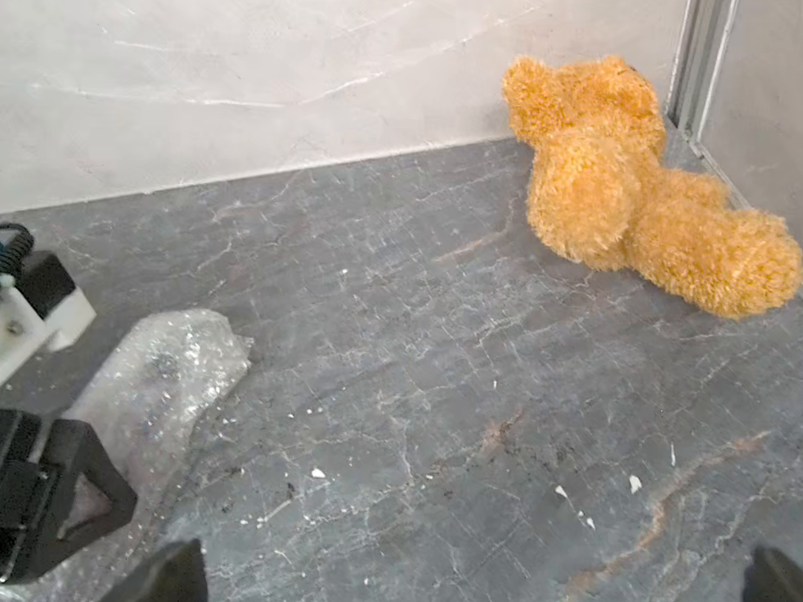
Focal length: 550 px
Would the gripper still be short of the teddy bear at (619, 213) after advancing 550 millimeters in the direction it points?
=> no
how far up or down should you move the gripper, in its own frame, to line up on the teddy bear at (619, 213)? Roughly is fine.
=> 4 centimeters down
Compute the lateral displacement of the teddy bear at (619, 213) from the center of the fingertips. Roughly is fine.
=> 8 centimeters right
